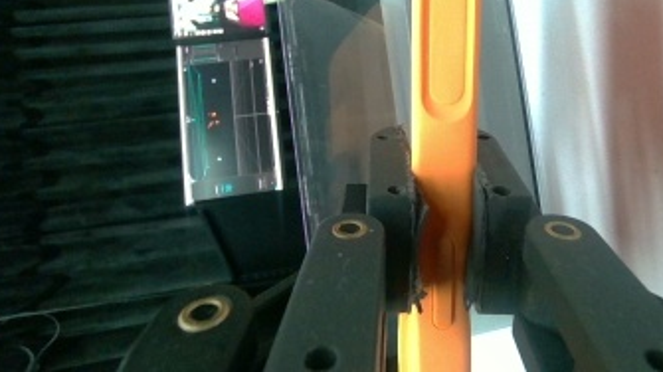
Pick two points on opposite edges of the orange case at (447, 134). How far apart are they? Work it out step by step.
True span: about 1.3 cm
Endpoints: (412, 133), (475, 135)
Span in pixels = sqrt((475 - 412)^2 + (135 - 133)^2) = 63 px
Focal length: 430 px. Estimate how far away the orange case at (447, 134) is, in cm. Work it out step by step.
Depth = focal length * true span / span in pixels = 430 * 1.3 / 63 = 8.9 cm
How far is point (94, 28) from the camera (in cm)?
202.1
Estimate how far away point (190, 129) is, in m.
1.643
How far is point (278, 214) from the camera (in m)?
1.482
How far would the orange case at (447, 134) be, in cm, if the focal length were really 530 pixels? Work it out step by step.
Depth = focal length * true span / span in pixels = 530 * 1.3 / 63 = 10.9 cm
